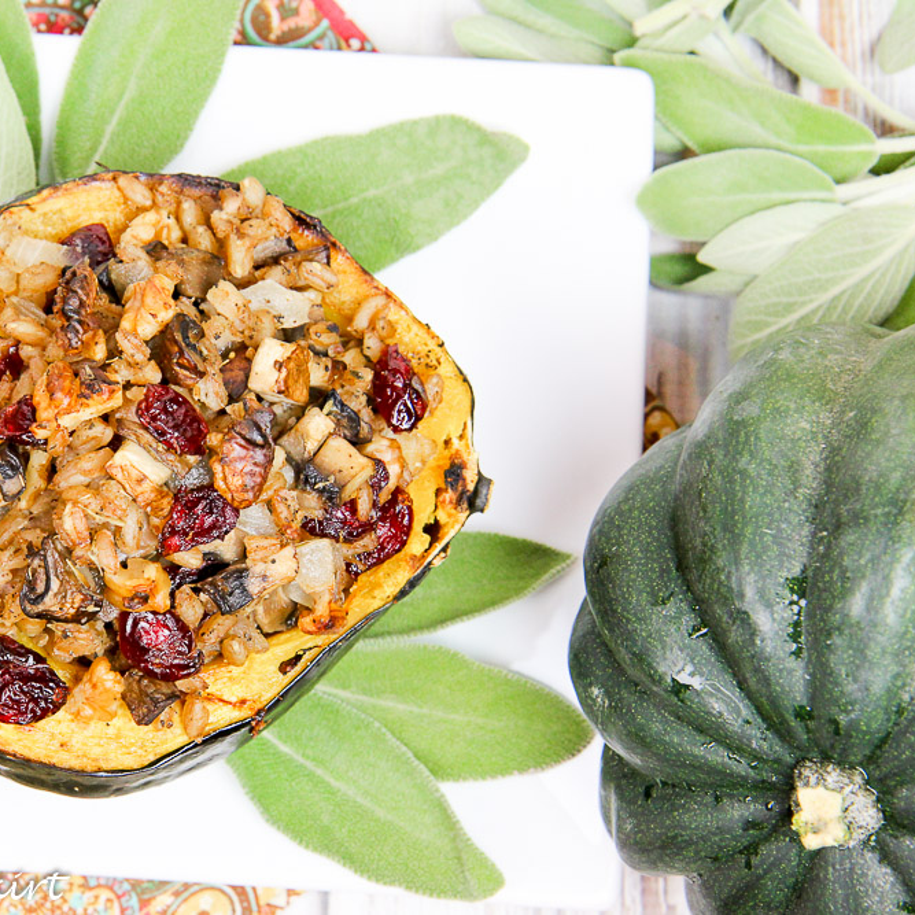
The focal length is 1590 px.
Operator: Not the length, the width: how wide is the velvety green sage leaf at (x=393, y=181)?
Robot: ~27 millimetres.
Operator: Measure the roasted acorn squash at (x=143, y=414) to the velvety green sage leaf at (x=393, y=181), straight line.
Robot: ~91 millimetres.
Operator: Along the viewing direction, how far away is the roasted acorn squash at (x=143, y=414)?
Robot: ~265 millimetres.
